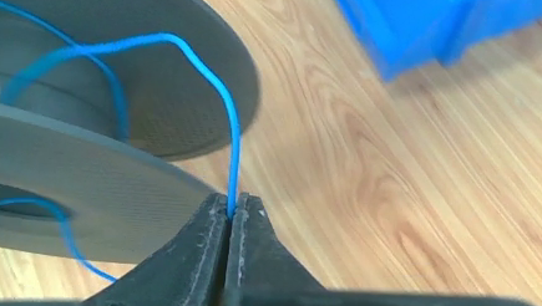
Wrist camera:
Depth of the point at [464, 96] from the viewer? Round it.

Close to 45 centimeters.

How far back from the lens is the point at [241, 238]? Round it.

About 11 centimeters from the camera.

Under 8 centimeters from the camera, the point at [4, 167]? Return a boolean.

False

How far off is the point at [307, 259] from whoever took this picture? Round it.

Roughly 41 centimeters.

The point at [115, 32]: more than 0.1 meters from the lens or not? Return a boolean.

True

